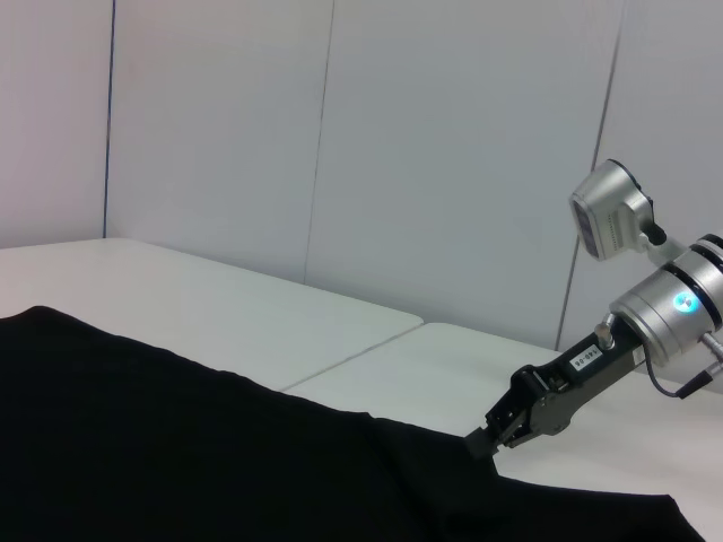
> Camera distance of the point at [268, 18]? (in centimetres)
roughly 98.9 centimetres
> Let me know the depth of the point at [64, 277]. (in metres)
roughly 0.906 metres
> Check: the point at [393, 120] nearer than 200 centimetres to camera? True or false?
true
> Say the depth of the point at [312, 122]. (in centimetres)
roughly 98.2 centimetres
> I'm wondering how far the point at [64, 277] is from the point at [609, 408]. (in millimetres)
roughly 679 millimetres
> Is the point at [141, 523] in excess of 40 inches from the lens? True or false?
false
